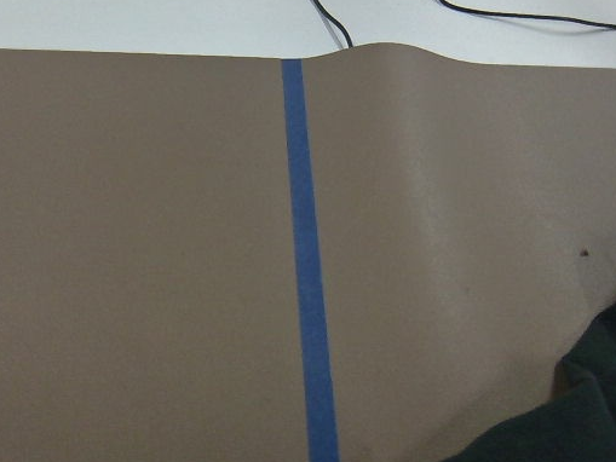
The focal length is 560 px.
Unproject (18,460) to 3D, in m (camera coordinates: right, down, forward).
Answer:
(-0.093, 0.074, 0.179)

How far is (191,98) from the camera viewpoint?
0.270m

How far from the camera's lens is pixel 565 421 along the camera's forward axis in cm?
19.3

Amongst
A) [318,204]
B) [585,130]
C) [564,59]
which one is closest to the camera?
[318,204]

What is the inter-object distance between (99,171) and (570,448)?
21.1cm

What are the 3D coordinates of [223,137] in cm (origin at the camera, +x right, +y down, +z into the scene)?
(-3.9, -4.3, 25.9)

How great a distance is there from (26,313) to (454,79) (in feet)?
0.746

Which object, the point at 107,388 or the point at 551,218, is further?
the point at 551,218

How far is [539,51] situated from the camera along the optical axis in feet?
1.582

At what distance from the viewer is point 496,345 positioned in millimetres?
217

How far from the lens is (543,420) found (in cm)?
19.3

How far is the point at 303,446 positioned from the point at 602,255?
15.3 cm

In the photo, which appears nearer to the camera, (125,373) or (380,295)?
(125,373)

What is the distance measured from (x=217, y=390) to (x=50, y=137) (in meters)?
0.138

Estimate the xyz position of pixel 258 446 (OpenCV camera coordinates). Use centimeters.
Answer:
(-1.7, 7.3, 18.8)

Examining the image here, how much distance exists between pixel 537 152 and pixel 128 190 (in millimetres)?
191

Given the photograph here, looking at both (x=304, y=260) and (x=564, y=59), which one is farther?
(x=564, y=59)

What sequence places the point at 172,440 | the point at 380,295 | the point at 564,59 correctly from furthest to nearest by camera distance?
the point at 564,59 > the point at 380,295 > the point at 172,440

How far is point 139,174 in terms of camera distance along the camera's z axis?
24.3 centimetres

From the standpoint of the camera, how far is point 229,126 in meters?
0.263

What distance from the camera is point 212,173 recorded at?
0.247 m

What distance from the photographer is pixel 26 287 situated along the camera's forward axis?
211mm

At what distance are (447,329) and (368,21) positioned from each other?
34.0 cm
